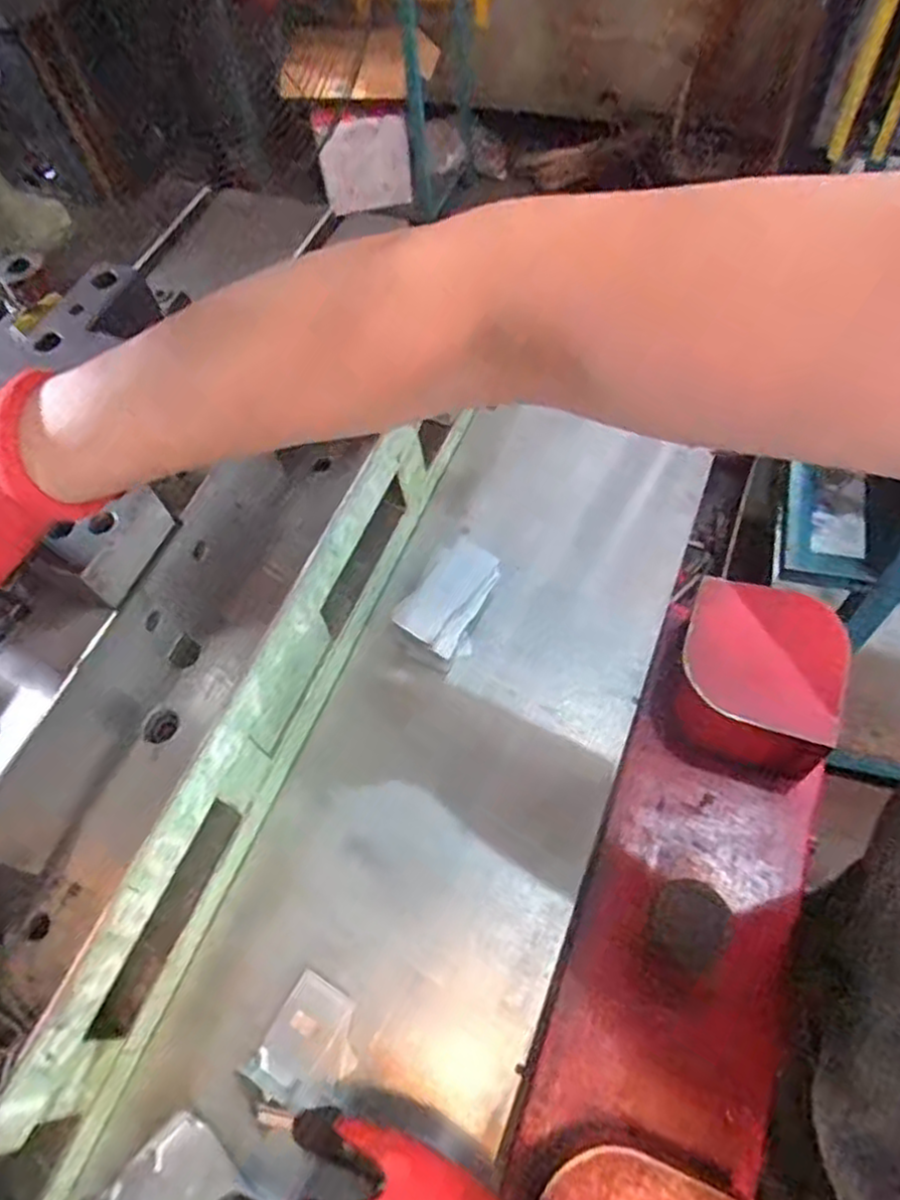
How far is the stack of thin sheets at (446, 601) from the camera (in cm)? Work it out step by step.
Opposite edges: (488, 551), (419, 645)
True size: about 9.1 cm
Size in pixels = sqrt((488 - 419)^2 + (645 - 551)^2) = 117 px
Focal length: about 730 px
Depth = focal length * true size / size in pixels = 730 * 9.1 / 117 = 56.8 cm
